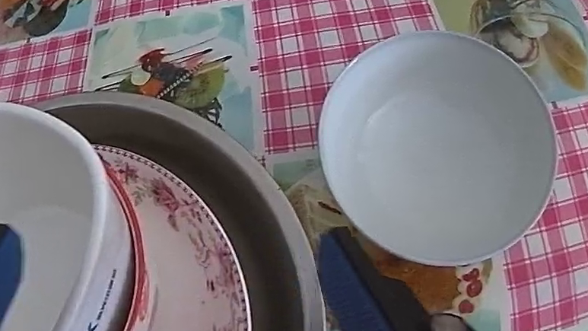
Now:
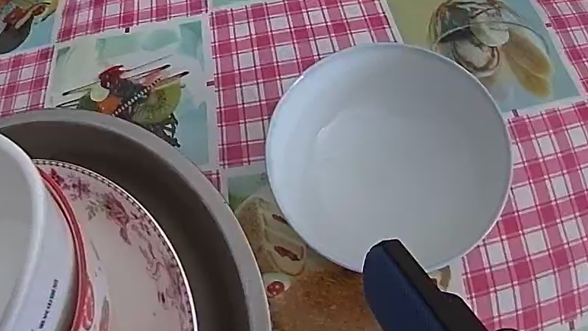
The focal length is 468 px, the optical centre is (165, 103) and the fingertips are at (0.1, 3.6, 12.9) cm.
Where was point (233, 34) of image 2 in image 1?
[276, 19]
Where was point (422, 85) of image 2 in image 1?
[470, 73]
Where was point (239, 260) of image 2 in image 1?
[293, 248]
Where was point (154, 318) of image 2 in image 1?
[203, 307]
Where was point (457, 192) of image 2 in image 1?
[502, 182]
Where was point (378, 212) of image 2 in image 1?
[427, 201]
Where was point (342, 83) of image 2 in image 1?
[392, 69]
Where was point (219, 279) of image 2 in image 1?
[271, 267]
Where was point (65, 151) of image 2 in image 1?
[111, 135]
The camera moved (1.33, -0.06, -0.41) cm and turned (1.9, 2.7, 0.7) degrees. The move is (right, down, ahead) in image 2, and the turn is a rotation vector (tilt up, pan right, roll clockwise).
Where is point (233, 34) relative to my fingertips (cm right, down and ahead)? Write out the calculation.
Match in image 1: (276, 19)
Lens distortion: too large to triangulate
Depth by eye ≈ 31.7 cm
Right of the camera = (x − centre x) × depth ÷ focal length = (233 − 165) × 31.7 ÷ 468 = 4.6 cm
Down from the camera = (y − centre y) × depth ÷ focal length = (34 − 103) × 31.7 ÷ 468 = -4.7 cm
From the fingertips = (right, down, depth) − fingertips = (4.6, -4.7, 31.7) − (0.1, 3.6, 12.9) = (4.5, -8.3, 18.8) cm
Between the fingers? no
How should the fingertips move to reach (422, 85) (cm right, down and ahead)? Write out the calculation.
Match in image 1: (470, 73)
Lens distortion: too large to triangulate
Depth by eye ≈ 20.8 cm
Right of the camera ≈ 12.8 cm
Down from the camera ≈ -0.9 cm
From the fingertips = (right, down, depth) − fingertips = (12.8, -0.9, 20.8) − (0.1, 3.6, 12.9) = (12.7, -4.5, 7.9) cm
Between the fingers? no
